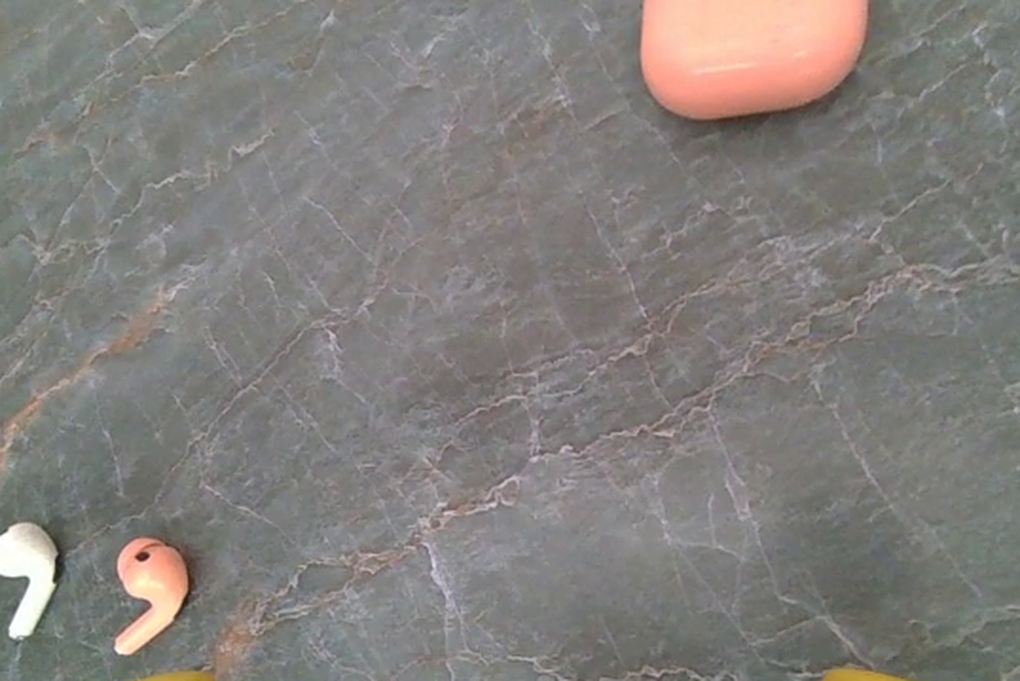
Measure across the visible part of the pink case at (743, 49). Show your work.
Real span ≈ 4.4 cm
Endpoints: (641, 49), (861, 49)
Apparent span = 861 − 641 = 220 px
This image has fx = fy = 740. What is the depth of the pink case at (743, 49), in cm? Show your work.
Distance = focal length × real span / apparent span = 740 × 4.4 / 220 = 14.8 cm
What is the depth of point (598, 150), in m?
0.174
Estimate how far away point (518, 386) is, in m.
0.172
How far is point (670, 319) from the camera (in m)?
0.161
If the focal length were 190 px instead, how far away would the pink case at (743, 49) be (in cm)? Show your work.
Distance = focal length × real span / apparent span = 190 × 4.4 / 220 = 3.8 cm
